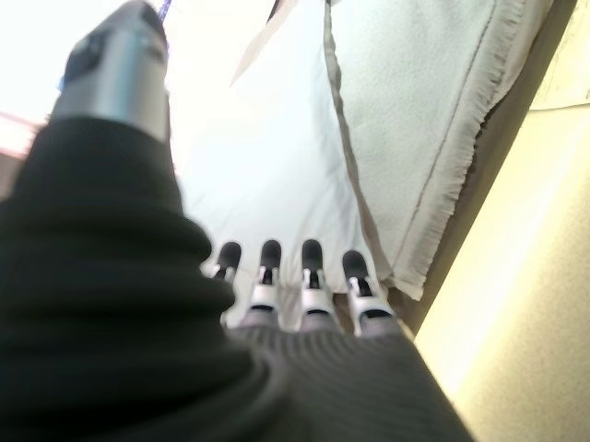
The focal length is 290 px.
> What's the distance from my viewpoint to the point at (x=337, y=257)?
about 554mm
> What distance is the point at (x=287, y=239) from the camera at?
about 605mm
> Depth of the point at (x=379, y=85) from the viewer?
about 642mm
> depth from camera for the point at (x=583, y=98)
about 615mm
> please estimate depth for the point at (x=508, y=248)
about 653mm
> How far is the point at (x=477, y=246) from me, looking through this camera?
about 629mm
